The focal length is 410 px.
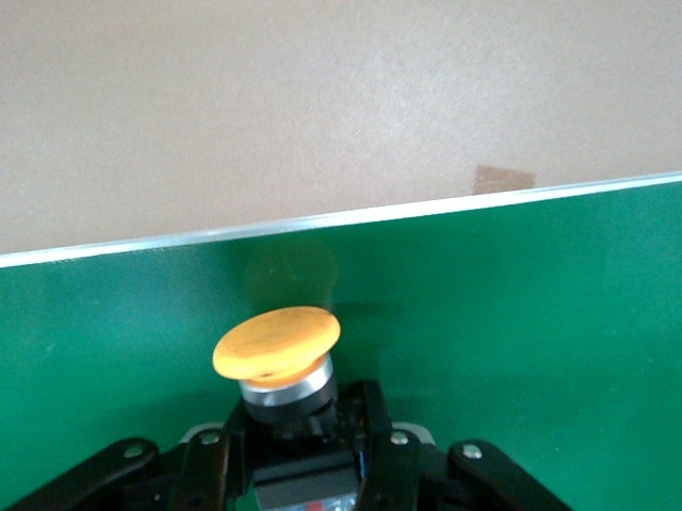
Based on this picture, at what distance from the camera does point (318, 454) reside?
4.84 inches

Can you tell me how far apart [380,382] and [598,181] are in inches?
5.92

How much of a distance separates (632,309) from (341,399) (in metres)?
0.105

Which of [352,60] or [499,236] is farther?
[352,60]

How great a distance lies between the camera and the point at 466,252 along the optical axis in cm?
13.7

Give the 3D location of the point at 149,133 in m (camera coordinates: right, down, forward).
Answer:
(-0.096, -0.061, 0.202)

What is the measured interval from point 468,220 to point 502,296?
2.9cm

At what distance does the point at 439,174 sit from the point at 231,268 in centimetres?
11.5

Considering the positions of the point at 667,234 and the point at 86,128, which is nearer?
the point at 667,234

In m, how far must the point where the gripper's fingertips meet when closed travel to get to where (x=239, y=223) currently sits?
0.099

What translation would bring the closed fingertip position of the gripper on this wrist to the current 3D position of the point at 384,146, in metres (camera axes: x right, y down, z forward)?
(0.031, -0.114, 0.037)

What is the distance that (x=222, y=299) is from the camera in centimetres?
14.0

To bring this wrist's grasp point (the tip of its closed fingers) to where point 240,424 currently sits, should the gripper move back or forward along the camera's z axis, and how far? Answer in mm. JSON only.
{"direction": "back", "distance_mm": 36}

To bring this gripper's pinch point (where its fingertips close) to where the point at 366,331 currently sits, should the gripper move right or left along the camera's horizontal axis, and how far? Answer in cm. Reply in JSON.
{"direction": "right", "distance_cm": 1.8}

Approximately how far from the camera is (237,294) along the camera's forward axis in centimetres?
14.0

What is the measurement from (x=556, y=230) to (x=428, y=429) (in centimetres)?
8.2

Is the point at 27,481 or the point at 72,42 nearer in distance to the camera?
the point at 27,481

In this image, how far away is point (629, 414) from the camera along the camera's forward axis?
0.478 ft

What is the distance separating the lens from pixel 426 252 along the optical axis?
13.7cm

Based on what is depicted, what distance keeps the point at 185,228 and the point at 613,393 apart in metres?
0.198

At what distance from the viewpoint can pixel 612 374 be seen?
143 millimetres

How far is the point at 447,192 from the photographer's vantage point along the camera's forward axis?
204 millimetres

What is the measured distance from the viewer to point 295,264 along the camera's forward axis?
13.8cm

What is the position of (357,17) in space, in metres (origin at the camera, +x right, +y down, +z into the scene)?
(0.006, -0.112, 0.192)

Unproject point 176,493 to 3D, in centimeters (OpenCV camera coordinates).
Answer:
(-3.6, 5.1, 8.8)
